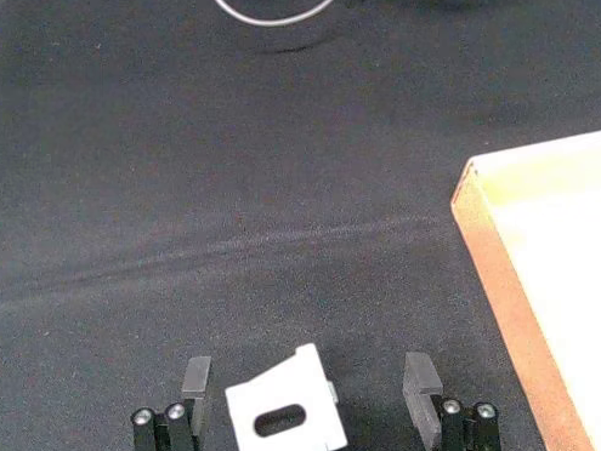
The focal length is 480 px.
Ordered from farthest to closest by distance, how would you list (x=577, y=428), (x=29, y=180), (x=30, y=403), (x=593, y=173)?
(x=29, y=180) → (x=593, y=173) → (x=30, y=403) → (x=577, y=428)

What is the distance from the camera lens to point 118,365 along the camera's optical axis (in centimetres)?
21.2

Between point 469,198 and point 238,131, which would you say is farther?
point 238,131

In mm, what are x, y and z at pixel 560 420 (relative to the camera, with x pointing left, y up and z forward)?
(-92, -69, 178)

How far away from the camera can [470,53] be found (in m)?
0.285

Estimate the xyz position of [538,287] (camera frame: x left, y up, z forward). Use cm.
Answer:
(-10.6, -2.8, 22.1)

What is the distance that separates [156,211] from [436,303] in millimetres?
145

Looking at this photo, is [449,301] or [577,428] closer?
[577,428]

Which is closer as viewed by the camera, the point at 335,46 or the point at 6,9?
the point at 335,46

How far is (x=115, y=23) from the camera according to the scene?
0.309m

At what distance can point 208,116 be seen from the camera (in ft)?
0.891

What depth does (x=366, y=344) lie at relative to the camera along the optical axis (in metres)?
0.213

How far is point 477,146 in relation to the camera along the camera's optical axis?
0.843 ft

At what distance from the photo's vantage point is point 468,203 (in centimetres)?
21.9

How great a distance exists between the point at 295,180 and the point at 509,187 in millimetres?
102

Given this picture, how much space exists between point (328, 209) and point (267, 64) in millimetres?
106

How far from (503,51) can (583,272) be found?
140 mm

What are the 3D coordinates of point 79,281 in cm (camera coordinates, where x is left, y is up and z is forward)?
(10.9, -2.8, 23.0)

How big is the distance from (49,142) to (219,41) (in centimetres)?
12.1

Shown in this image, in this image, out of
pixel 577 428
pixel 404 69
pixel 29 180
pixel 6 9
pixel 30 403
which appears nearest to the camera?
pixel 577 428

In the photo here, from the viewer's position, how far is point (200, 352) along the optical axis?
8.40 inches

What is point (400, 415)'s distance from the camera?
0.658 ft

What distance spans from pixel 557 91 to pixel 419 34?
86mm
